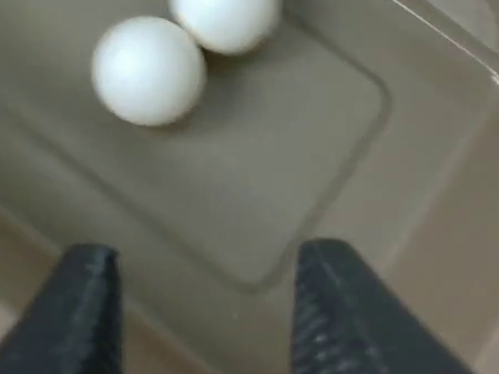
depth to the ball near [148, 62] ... 14 in
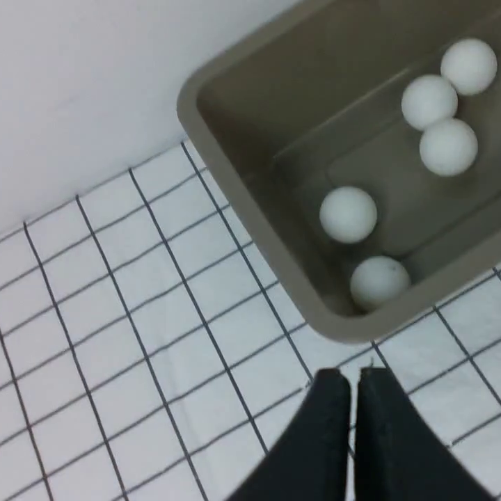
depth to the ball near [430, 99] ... 17 in
